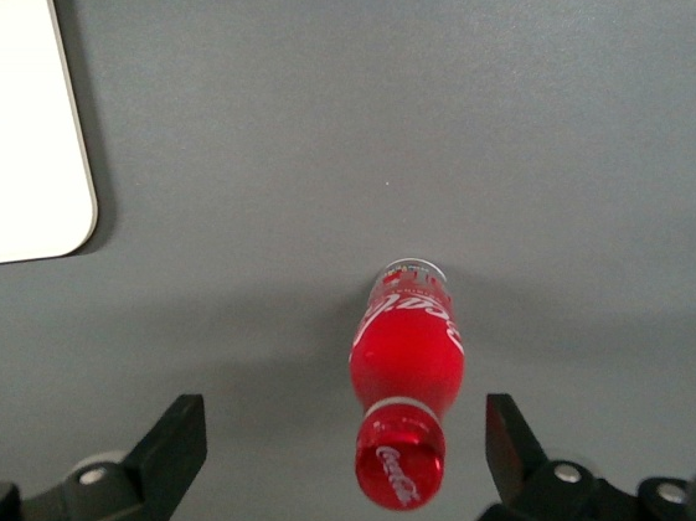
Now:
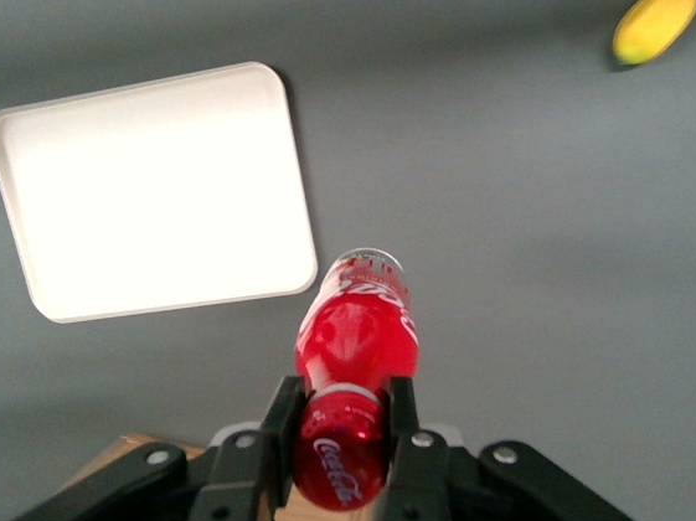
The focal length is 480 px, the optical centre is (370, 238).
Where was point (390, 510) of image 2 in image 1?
on the gripper
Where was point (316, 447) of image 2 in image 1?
moved
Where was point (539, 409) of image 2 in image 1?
[465, 461]
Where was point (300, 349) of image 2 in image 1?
moved
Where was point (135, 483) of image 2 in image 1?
on the gripper
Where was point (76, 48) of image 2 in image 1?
out of view
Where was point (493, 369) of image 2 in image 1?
hidden
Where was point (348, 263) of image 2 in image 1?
moved
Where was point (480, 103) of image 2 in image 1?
out of view
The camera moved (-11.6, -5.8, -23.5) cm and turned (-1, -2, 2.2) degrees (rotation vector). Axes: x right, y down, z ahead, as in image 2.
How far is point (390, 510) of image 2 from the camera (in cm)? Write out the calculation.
In image 1: it moves with the camera, so can't triangulate
Depth: about 7.9 cm
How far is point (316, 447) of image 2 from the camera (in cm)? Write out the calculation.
In image 1: it moved, so can't triangulate
Depth: about 12.7 cm
